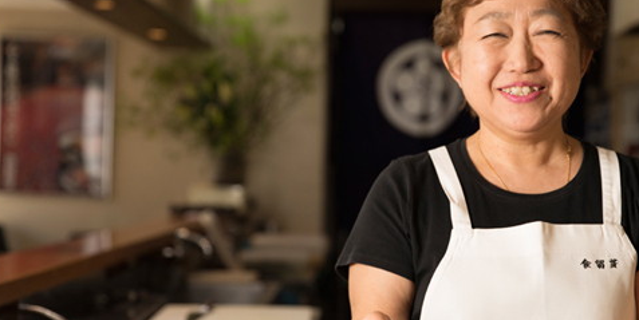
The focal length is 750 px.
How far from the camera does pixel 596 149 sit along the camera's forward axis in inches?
47.1

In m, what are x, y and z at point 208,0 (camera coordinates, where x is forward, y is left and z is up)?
(4.52, 0.67, 0.96)

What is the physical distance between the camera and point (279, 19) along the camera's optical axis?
569 centimetres

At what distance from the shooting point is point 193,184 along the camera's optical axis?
6070 mm

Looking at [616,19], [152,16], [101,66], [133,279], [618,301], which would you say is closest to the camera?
[618,301]

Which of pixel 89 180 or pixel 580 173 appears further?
pixel 89 180

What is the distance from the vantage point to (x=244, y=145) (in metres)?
5.48

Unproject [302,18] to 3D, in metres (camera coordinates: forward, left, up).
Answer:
(6.17, 0.14, 1.17)

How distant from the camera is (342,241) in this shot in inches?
249

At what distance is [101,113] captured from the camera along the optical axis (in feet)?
19.8

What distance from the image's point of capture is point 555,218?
1.11 meters

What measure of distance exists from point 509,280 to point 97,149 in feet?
17.7

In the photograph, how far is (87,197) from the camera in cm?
611

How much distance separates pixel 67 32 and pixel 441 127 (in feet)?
10.3

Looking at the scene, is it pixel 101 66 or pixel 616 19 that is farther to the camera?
pixel 101 66

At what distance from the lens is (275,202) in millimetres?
6180

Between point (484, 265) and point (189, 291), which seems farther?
point (189, 291)

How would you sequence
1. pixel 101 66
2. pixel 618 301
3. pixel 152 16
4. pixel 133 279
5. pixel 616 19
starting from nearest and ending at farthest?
pixel 618 301, pixel 133 279, pixel 152 16, pixel 616 19, pixel 101 66

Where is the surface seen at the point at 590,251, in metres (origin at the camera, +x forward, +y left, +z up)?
(1.08, -0.40, -0.13)

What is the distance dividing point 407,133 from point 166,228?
3.37m

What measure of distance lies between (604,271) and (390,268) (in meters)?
0.31

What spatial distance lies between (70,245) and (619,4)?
3.46 metres

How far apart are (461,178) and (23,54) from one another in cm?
561
